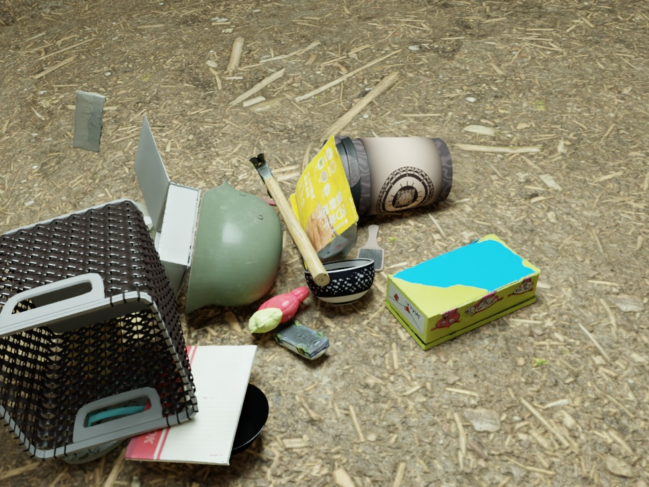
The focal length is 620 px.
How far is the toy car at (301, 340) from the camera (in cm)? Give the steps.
Edge pixels: (277, 328), (325, 352)
Physical span ~ 8.8 cm
Span in the image = sqrt((325 - 277)**2 + (352 - 328)**2) = 54 px
Distance from the camera = focal length * physical span / span in the image = 620 * 8.8 / 54 = 101.0 cm
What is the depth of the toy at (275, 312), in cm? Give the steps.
Edge pixels: (248, 327), (309, 291)
Physical span ~ 12.0 cm
Span in the image = sqrt((309 - 248)**2 + (327 - 291)**2) = 71 px
Distance from the camera = focal length * physical span / span in the image = 620 * 12.0 / 71 = 104.8 cm
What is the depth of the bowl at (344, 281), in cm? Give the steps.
Edge pixels: (307, 284), (375, 272)
Physical span ~ 11.9 cm
Span in the image = sqrt((375 - 307)**2 + (284 - 272)**2) = 69 px
Distance from the camera = focal length * physical span / span in the image = 620 * 11.9 / 69 = 106.9 cm
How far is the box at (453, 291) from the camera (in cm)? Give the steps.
Edge pixels: (396, 319), (528, 261)
Physical span ~ 23.8 cm
Span in the image = sqrt((528 - 396)**2 + (319 - 261)**2) = 144 px
Distance from the camera = focal length * physical span / span in the image = 620 * 23.8 / 144 = 102.5 cm
